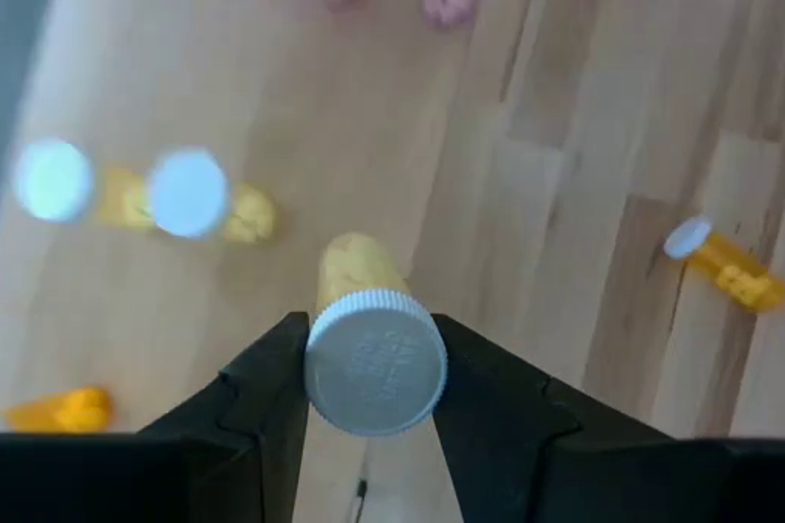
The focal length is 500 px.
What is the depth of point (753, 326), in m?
0.30
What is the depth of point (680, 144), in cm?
31.2
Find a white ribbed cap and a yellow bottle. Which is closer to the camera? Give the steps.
White ribbed cap: pixel (54, 168), depth: about 15.9 cm
Yellow bottle: pixel (697, 245), depth: about 28.6 cm
Depths: 15.9 < 28.6
Answer: white ribbed cap
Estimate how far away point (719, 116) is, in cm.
30.8
